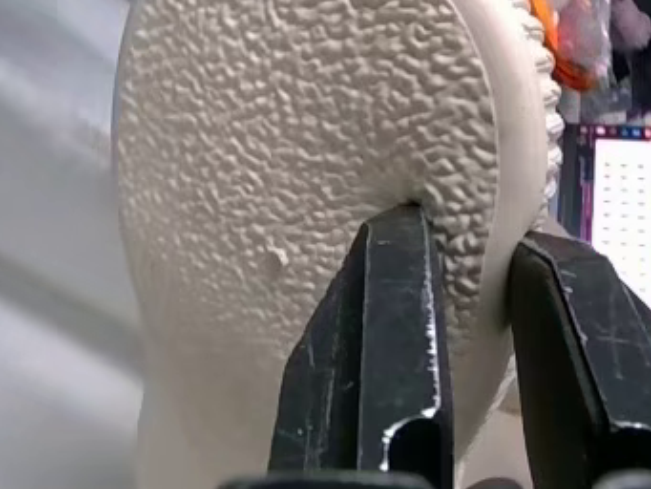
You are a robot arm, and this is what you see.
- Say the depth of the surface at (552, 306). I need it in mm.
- The surface at (552, 306) sits about 78 mm away.
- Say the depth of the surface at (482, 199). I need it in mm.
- The surface at (482, 199) sits about 97 mm away.
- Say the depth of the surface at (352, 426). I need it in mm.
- The surface at (352, 426) sits about 64 mm away.
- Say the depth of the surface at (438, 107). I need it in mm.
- The surface at (438, 107) sits about 98 mm away.
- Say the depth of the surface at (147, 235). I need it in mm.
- The surface at (147, 235) sits about 142 mm away.
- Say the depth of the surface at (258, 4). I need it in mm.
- The surface at (258, 4) sits about 114 mm away.
